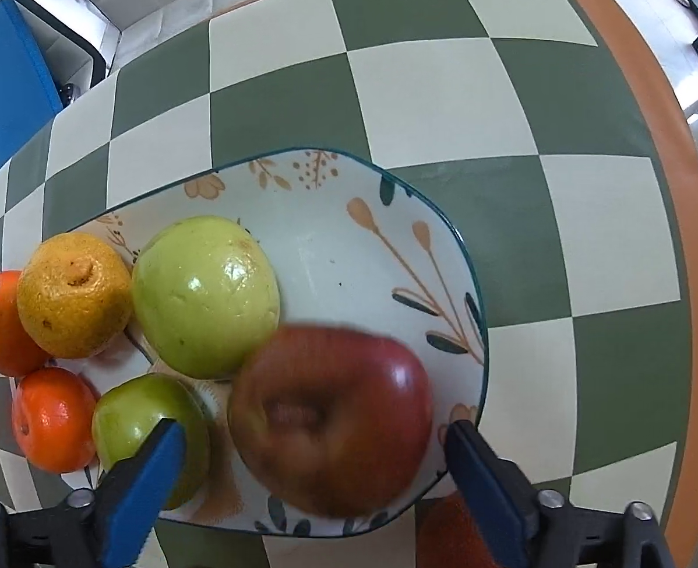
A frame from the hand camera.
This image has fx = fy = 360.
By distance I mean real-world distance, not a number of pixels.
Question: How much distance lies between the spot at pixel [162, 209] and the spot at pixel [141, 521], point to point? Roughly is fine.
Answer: roughly 128 mm

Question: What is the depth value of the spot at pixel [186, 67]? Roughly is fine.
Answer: roughly 177 mm

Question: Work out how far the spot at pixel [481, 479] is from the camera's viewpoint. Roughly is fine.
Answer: roughly 81 mm

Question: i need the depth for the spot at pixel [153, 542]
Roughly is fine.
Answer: roughly 158 mm

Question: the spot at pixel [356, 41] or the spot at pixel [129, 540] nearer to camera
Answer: the spot at pixel [129, 540]

